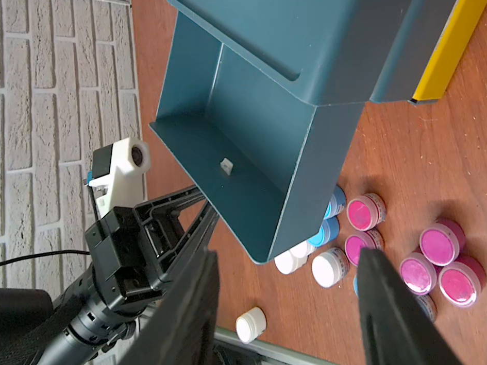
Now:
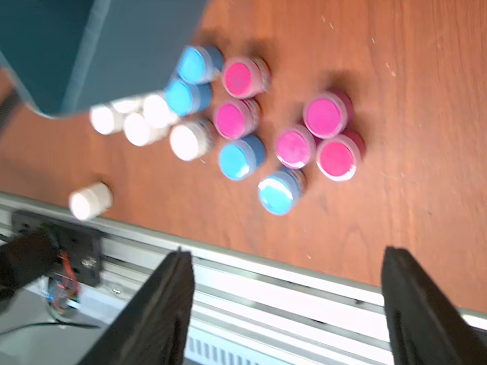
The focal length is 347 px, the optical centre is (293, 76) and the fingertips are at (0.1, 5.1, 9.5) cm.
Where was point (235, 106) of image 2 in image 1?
[360, 238]
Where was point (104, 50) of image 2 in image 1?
[286, 220]
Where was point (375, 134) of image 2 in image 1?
out of view
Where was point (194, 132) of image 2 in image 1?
[329, 260]
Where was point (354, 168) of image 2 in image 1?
[475, 294]
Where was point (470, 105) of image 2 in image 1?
out of view
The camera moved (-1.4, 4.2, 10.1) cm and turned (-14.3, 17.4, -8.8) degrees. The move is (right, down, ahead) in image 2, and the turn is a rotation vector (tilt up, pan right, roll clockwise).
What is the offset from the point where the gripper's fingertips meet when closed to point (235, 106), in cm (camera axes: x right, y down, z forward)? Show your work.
Match in image 1: (360, 238)
Lens distortion: small, but non-square pixels can throw off triangulation
Depth: about 31.7 cm
Right of the camera = (x - centre x) * depth / focal length = (235 - 293) * 31.7 / 347 = -5.3 cm
Down from the camera = (y - centre y) * depth / focal length = (106 - 76) * 31.7 / 347 = 2.7 cm
From the fingertips = (right, down, depth) - fingertips = (-5.3, 2.7, 31.7) - (0.1, 5.1, 9.5) = (-5.4, -2.4, 22.2) cm
Between the fingers? no
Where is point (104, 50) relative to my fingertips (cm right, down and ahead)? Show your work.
Match in image 1: (286, 220)
Lens distortion: small, but non-square pixels can throw off triangulation
Depth: about 14.3 cm
Right of the camera = (x - centre x) * depth / focal length = (104 - 293) * 14.3 / 347 = -7.8 cm
Down from the camera = (y - centre y) * depth / focal length = (50 - 76) * 14.3 / 347 = -1.1 cm
From the fingertips = (right, down, depth) - fingertips = (-7.8, -1.1, 14.3) - (0.1, 5.1, 9.5) = (-7.9, -6.2, 4.8) cm
Between the fingers? no
